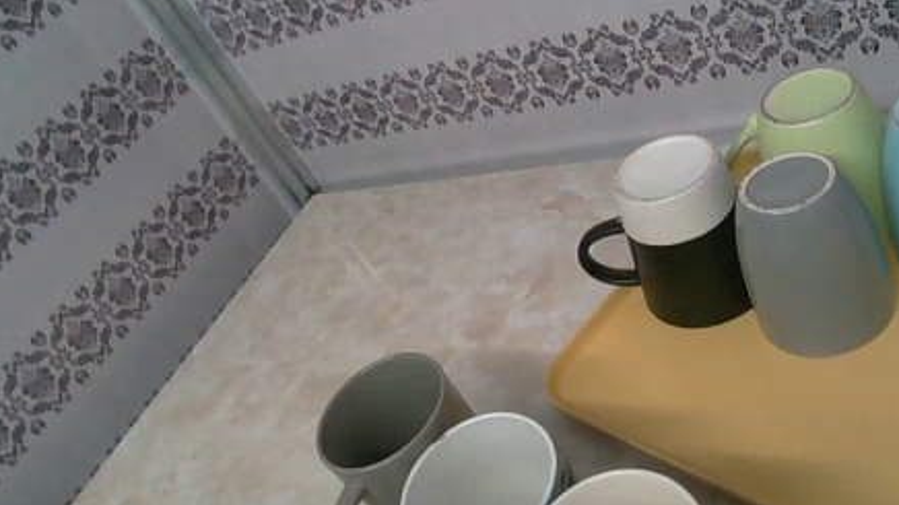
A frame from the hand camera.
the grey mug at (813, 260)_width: 0.075 metres
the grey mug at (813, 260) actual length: 0.117 metres
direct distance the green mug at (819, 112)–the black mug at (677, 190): 0.093 metres
